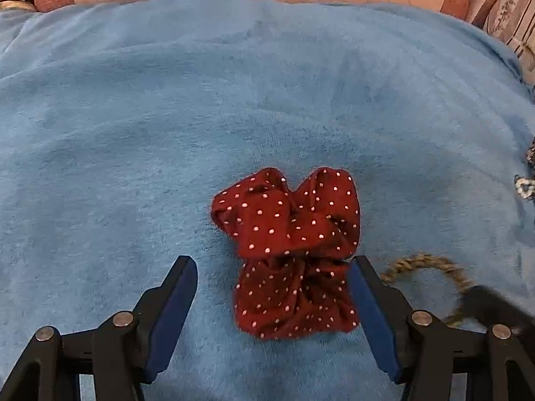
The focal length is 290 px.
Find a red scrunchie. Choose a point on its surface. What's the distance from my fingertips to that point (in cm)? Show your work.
Where the fingertips would meet: at (273, 261), depth ≈ 13.1 cm
Red scrunchie: at (297, 239), depth ≈ 11.8 cm
Ahead = object depth − fingertip depth = 11.8 − 13.1 = -1.3 cm
Right of the fingertips ≈ 1.0 cm
Down from the fingertips ≈ -1.3 cm
Total distance = √(ahead² + right² + down²) = √((-1.3)² + 1.0² + (-1.3)²) = 2.1 cm
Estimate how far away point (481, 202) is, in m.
0.200
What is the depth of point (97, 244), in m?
0.138
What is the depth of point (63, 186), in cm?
14.7
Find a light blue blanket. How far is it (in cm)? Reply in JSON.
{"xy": [70, 144], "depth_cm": 16.0}
